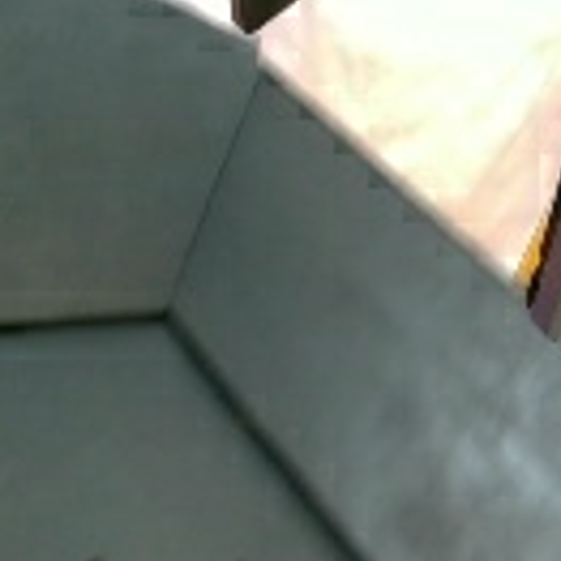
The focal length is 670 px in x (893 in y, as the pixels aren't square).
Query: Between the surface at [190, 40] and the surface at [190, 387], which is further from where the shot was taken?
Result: The surface at [190, 40]
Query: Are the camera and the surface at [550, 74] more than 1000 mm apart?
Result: No
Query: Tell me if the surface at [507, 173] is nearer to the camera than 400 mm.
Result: No
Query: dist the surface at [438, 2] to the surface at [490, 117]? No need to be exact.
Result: About 103 mm
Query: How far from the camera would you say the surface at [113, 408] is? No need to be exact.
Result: About 448 mm
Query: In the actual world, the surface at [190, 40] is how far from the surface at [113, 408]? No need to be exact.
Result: About 264 mm
